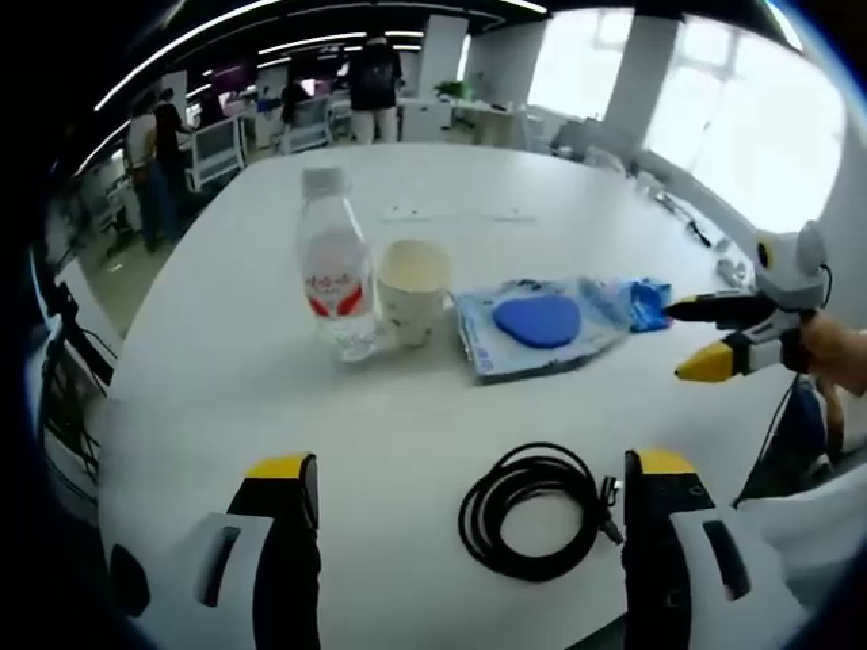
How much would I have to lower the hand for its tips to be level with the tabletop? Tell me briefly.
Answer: I'd estimate 0.100m.
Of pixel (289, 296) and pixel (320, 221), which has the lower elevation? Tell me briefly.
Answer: Pixel (289, 296) is lower.
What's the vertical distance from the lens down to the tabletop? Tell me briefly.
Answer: It's 0.227m up.
